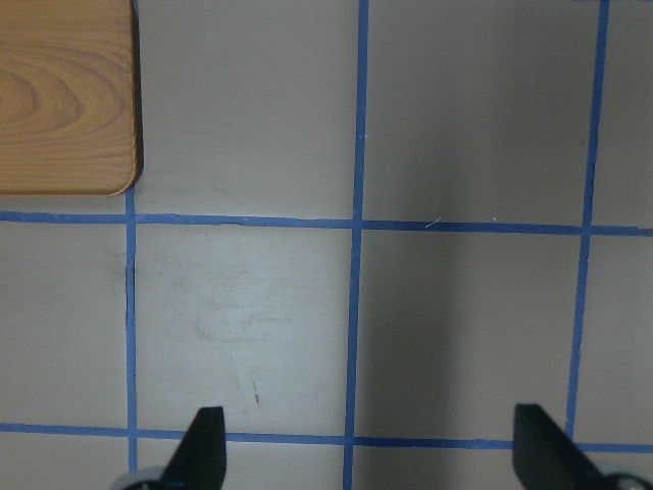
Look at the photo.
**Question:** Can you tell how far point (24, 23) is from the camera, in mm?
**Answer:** 483 millimeters from the camera.

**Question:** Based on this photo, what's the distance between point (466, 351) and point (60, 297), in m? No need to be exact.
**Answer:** It comes to 0.44 meters.

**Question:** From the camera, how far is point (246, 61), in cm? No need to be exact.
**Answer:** Looks like 48 centimeters.

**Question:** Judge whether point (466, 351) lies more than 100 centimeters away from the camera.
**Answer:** Nope.

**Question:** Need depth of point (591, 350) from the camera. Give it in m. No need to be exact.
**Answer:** Its depth is about 0.51 meters.

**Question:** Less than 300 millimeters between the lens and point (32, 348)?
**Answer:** Nope.

